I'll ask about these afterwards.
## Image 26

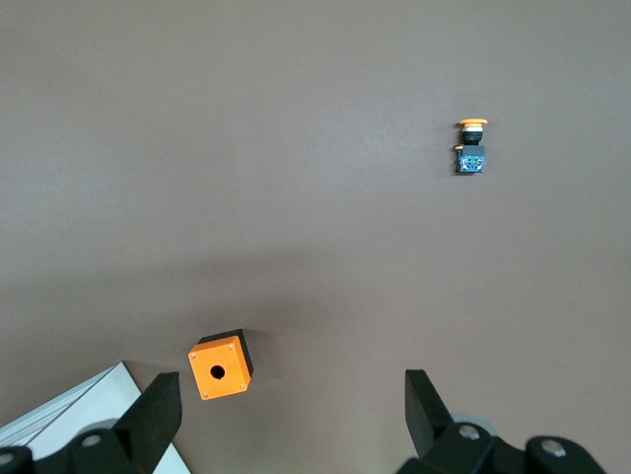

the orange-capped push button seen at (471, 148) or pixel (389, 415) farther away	Pixel (389, 415).
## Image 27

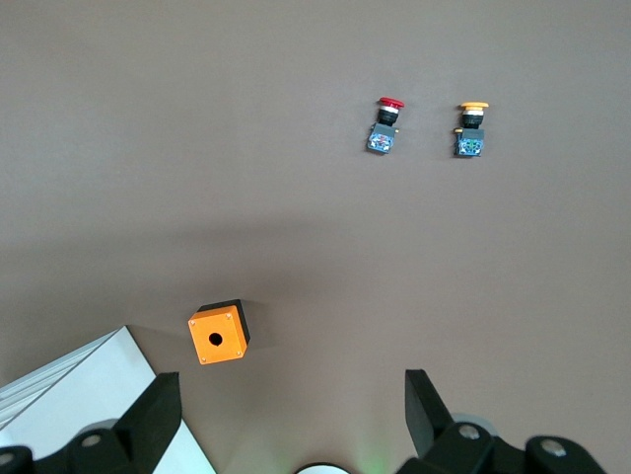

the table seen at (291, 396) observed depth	684 mm.
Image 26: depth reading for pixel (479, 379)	627 mm.
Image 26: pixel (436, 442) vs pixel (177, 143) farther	Pixel (177, 143).
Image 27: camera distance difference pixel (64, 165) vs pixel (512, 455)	511 mm.
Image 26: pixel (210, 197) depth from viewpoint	597 mm.
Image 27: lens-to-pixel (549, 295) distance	632 mm.
